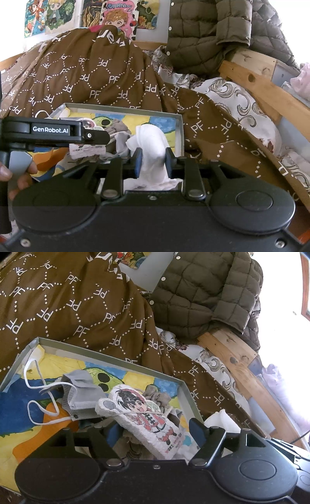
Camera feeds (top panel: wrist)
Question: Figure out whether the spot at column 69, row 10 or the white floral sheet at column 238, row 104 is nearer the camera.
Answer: white floral sheet at column 238, row 104

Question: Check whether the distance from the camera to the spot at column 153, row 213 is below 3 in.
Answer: yes

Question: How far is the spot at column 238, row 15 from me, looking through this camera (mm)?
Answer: 326

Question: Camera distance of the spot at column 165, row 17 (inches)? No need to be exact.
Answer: 32

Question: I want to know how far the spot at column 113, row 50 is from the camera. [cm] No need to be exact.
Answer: 48

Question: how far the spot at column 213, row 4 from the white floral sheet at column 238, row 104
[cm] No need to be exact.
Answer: 46

